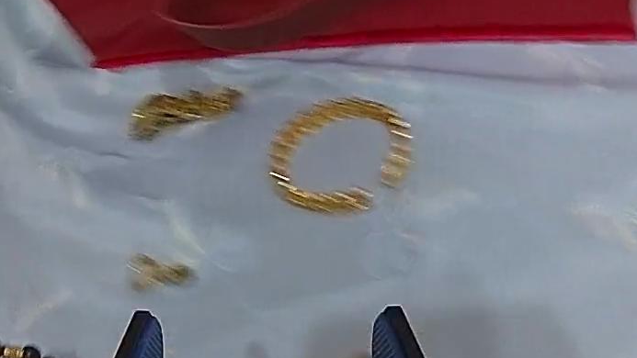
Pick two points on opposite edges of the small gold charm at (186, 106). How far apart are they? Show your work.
Physical size ≈ 6.1 cm
Edge pixels: (131, 123), (238, 90)
Apparent size = √((238 − 131)² + (123 − 90)²) = 112 px
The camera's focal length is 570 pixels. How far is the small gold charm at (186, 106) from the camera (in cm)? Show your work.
Distance = focal length × physical size ÷ apparent size = 570 × 6.1 ÷ 112 = 31.0 cm
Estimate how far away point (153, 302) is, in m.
0.23
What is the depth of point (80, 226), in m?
0.27
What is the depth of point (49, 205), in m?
0.28
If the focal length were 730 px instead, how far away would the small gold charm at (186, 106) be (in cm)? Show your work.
Distance = focal length × physical size ÷ apparent size = 730 × 6.1 ÷ 112 = 39.8 cm
